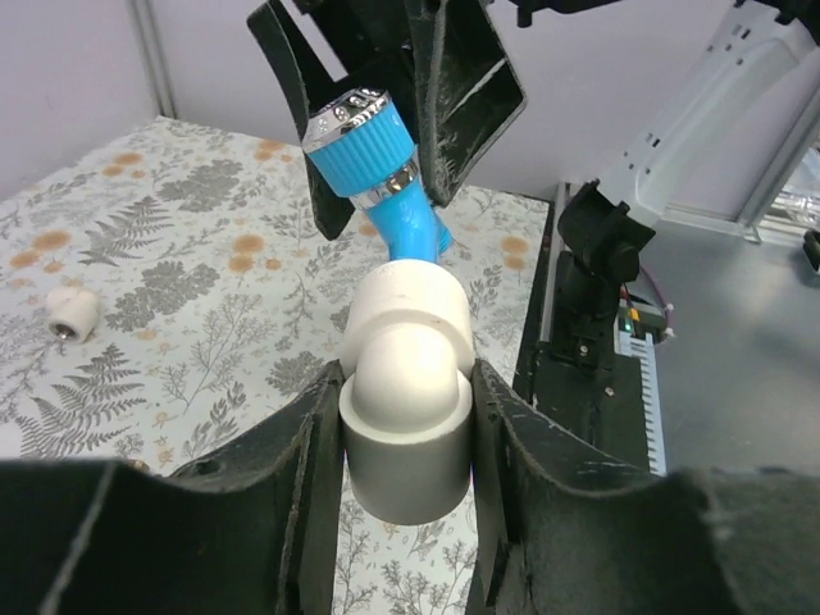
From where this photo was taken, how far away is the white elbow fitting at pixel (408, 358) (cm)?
12.0
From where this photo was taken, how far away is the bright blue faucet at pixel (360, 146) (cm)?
18.2
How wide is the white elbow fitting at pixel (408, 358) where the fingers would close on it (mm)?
32
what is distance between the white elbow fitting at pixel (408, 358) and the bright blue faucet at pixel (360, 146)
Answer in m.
0.096
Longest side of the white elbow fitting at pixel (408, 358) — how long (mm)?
72
